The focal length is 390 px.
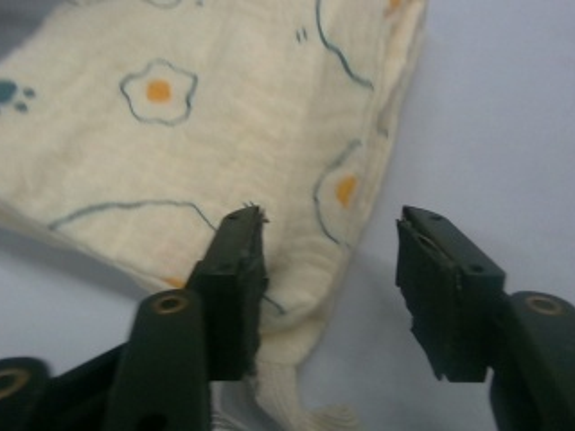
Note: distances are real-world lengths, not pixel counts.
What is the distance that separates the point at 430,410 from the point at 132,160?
5.26 inches

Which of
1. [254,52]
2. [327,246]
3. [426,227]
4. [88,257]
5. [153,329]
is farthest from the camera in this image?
[254,52]

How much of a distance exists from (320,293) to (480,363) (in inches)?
1.61

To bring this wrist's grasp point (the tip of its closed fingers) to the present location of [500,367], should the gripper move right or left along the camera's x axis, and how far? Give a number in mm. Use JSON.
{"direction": "right", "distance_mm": 24}

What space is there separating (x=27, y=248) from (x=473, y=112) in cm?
17.4

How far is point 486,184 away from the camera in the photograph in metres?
0.136

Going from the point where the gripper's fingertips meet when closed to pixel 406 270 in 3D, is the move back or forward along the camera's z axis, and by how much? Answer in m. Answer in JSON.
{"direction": "back", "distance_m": 0.022}

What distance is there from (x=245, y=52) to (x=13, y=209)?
0.110 metres

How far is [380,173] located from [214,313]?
7.4 centimetres

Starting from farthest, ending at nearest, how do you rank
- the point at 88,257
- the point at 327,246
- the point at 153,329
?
the point at 88,257 → the point at 327,246 → the point at 153,329

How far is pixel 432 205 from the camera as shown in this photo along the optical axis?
135 mm

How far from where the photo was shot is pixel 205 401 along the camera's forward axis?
1.94 inches

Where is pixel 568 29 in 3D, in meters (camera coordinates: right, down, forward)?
(0.121, -0.080, 0.163)

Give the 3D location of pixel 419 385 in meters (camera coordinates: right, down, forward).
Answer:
(0.039, 0.049, 0.112)

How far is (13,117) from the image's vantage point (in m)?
0.155

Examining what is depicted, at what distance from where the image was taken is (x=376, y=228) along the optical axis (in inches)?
4.86

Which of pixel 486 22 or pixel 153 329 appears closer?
pixel 153 329

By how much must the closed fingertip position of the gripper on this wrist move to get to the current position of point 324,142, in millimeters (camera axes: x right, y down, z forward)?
(1, -31, 19)

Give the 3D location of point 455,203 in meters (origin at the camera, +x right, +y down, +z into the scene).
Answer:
(0.059, -0.004, 0.134)

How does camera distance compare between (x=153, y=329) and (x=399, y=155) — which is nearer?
(x=153, y=329)

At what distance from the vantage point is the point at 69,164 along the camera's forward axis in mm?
149

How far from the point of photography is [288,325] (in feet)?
0.326

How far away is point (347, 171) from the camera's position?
113 mm

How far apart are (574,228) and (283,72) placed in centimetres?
12.4

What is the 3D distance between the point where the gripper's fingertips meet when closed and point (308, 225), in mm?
7

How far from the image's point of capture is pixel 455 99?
0.153 metres

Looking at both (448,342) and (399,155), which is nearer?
(448,342)
